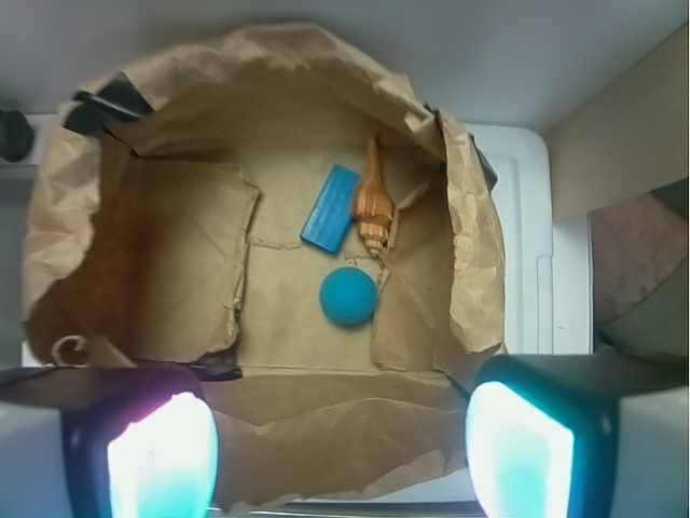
Operator: Do you have the blue ball in sight? (Y/N)
Robot: Y
Operator: What is the true 3D distance from the surface at <356, 296> to the surface at <121, 332>, in millimeters?
Robot: 170
Operator: At which pixel can you see a flat bright-blue block, and how far away, in millimeters? If something is missing from the image, reply 'can't see it'.
Robot: <329, 223>, 262 millimeters
Operator: Find a cut-down brown paper bag and give the pixel. If something is missing from the image, reply 'can't see it'.
Robot: <163, 270>
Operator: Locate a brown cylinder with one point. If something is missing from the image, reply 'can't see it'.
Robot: can't see it
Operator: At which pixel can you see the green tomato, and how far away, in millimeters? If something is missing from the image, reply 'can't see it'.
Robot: can't see it
